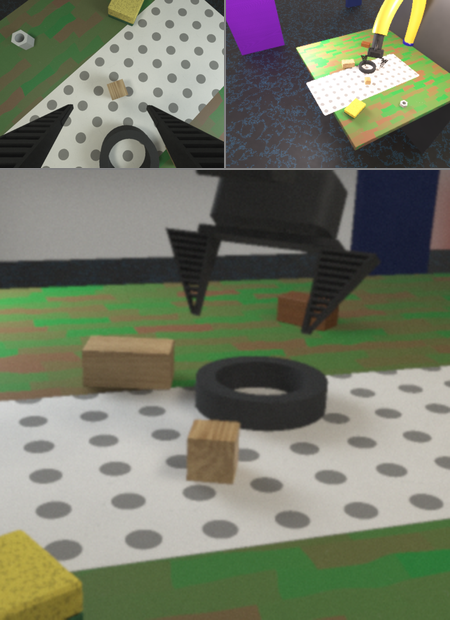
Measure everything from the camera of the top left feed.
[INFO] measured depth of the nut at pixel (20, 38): 0.193 m.
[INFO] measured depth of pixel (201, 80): 0.195 m.
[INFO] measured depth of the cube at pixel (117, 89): 0.160 m.
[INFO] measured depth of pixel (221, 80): 0.196 m.
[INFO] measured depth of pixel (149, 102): 0.189 m.
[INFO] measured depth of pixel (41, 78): 0.192 m.
